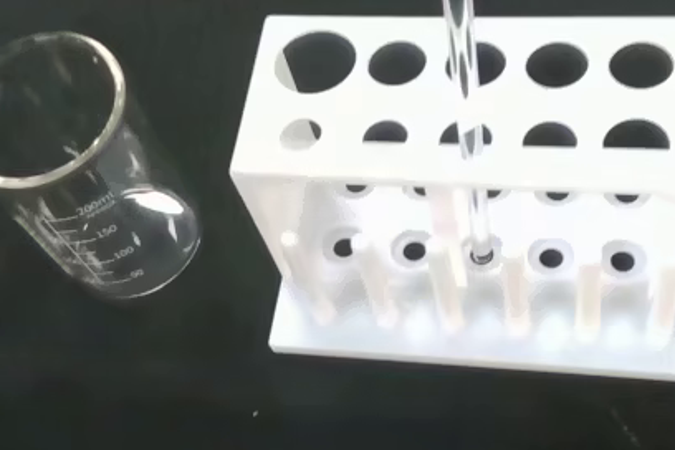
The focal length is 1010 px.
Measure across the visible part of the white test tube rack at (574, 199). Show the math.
Physical size ≈ 13.0 cm
Endpoints: (574, 372), (575, 19)
Size in pixels = √((575 - 574)² + (372 - 19)²) = 353 px
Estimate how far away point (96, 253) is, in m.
0.40
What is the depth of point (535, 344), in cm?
39.2
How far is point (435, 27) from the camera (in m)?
0.37
